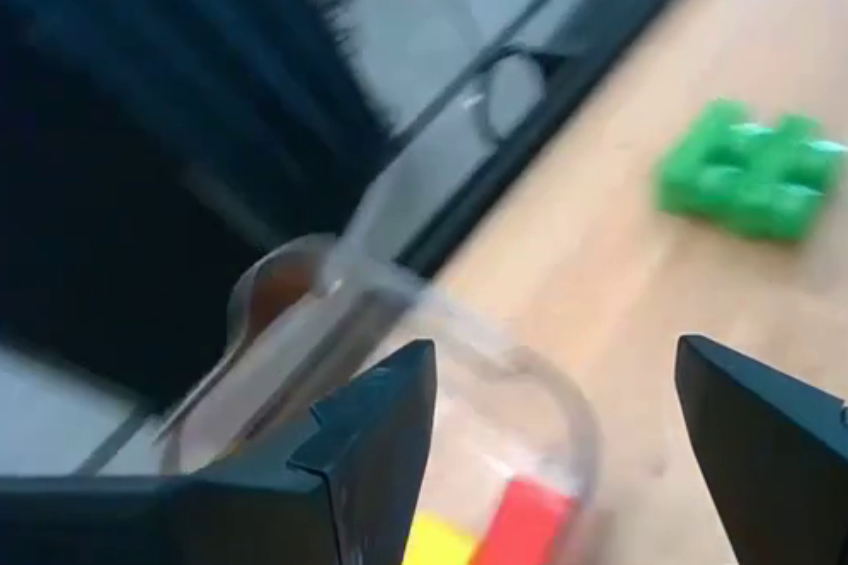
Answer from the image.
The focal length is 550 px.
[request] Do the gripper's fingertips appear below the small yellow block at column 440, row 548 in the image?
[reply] No.
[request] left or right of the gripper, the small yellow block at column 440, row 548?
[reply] left
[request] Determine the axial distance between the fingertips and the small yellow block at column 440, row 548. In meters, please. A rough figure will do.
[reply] 0.07 meters ahead.
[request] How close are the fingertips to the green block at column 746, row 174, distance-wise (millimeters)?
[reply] About 218 millimeters.
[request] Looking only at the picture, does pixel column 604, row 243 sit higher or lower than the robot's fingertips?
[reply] In the picture, pixel column 604, row 243 appears higher than the robot's fingertips.
